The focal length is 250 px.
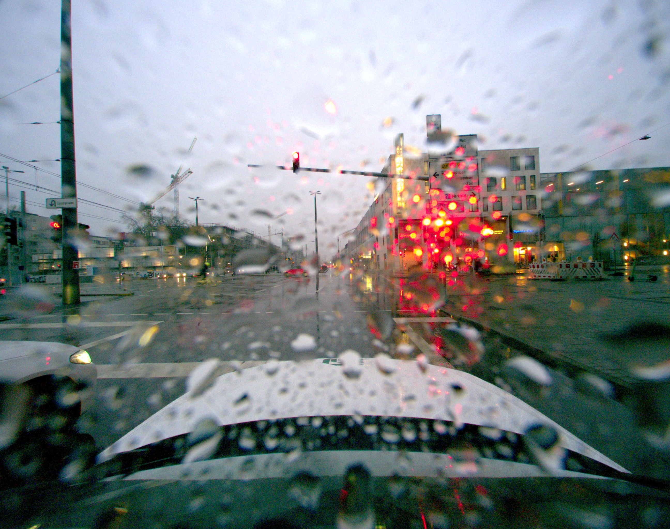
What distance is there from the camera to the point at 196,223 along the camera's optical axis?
1832 inches

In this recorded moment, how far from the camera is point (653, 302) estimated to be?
691 cm

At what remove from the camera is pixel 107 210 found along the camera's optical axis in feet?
35.5

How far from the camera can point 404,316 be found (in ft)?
23.2

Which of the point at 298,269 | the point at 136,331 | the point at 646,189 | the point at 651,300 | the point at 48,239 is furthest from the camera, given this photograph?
the point at 646,189

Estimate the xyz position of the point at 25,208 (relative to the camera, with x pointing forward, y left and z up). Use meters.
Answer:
(9.47, 11.88, 2.03)

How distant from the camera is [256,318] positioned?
707 cm

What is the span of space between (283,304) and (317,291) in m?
4.70

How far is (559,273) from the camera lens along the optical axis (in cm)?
1508

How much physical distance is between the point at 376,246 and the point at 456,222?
20995 millimetres

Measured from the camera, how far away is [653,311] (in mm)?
6079

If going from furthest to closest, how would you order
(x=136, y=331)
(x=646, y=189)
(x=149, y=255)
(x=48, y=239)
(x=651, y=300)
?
(x=149, y=255)
(x=646, y=189)
(x=48, y=239)
(x=651, y=300)
(x=136, y=331)

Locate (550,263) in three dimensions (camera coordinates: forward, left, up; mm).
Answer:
(15413, -12978, -8)

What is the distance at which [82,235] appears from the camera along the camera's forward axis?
33.9 ft

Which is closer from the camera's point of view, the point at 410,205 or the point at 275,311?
the point at 275,311

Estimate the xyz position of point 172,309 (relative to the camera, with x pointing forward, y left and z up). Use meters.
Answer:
(8.47, 5.66, -1.55)

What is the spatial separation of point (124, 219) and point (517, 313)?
15.6 meters

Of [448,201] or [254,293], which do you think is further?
[254,293]

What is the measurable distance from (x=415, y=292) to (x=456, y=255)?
36.1 m

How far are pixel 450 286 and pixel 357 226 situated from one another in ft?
142

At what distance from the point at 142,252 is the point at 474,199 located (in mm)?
80591

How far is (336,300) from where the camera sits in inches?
408
